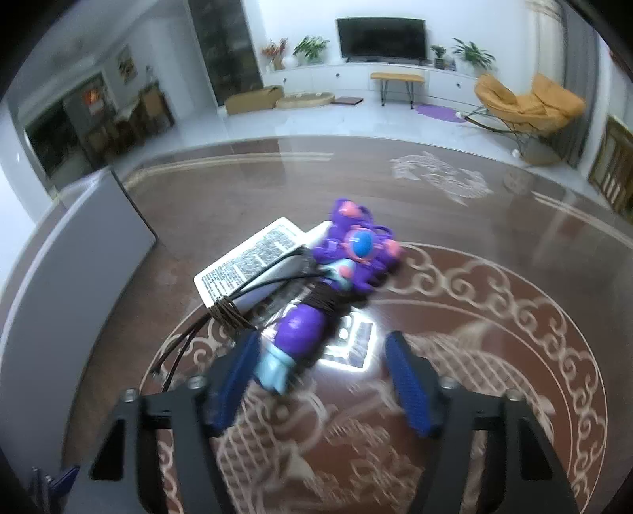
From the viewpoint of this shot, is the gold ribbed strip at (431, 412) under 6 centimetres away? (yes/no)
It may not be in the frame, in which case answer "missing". missing
